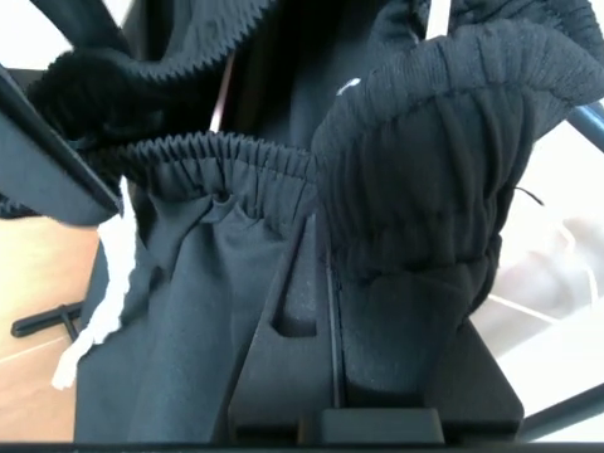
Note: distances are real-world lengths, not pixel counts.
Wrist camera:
- I'd like to know the distance between the spot at (592, 286) and the spot at (48, 278). Roughly is fine. Say it as you would aloud.
- One hundred forty centimetres.
- For this image, determine the depth of the spot at (11, 273). Roughly is fine. Say it as you would aloud.
- One hundred twenty-five centimetres.
- Report the depth value at the spot at (8, 393). Roughly is fine. Say it as you would aloud.
- One hundred five centimetres.
- What distance separates the spot at (50, 277) from the camera? Roughly is fine. Say it as you would aloud.
- One hundred twenty-nine centimetres.
- Give me the range from the camera to the spot at (48, 278). Roughly is fine. Say it as you would aloud.
- One hundred twenty-nine centimetres.
- Which lies at a shorter distance from the camera: the spot at (186, 218) or the spot at (592, 286)?
- The spot at (186, 218).
